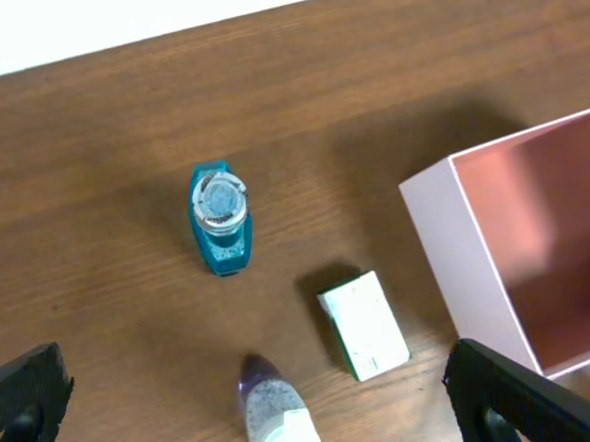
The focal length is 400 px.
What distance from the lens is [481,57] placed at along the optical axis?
1.574 ft

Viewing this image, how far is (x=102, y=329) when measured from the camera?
13.88 inches

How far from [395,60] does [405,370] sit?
332mm

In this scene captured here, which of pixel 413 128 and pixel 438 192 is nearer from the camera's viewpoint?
pixel 438 192

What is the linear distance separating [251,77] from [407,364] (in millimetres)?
333

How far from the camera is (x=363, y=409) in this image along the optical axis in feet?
1.257

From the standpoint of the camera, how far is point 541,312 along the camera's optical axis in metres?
0.433

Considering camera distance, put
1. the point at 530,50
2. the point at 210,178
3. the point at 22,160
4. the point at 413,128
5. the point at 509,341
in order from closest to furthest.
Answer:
the point at 210,178
the point at 509,341
the point at 22,160
the point at 413,128
the point at 530,50

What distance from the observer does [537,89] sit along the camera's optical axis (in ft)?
1.593

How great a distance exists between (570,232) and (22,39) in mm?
591

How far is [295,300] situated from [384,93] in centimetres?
24.5

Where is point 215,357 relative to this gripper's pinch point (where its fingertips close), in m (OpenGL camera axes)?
(-0.065, -0.094, -0.272)

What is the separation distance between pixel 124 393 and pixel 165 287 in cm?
10.0

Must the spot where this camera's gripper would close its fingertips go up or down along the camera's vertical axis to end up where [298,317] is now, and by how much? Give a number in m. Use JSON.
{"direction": "down", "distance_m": 0.059}

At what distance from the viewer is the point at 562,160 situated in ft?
1.514

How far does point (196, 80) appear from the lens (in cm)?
41.1

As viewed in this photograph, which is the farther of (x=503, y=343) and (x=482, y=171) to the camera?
(x=482, y=171)

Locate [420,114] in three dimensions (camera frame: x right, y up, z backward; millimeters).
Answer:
(137, 117, -451)

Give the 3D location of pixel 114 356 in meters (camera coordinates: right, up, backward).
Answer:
(-0.165, -0.124, -0.350)

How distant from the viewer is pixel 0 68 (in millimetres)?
367

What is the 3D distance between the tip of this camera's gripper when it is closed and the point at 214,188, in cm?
13.8

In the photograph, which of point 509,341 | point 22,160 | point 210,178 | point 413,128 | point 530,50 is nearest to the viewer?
point 210,178

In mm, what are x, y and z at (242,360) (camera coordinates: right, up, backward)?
(-50, -131, -370)

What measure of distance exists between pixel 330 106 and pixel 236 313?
0.238 metres

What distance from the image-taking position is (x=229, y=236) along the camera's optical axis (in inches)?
9.53

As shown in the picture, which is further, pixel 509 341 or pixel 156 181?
pixel 156 181

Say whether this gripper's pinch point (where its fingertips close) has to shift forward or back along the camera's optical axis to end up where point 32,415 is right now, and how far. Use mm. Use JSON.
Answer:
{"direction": "back", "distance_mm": 17}
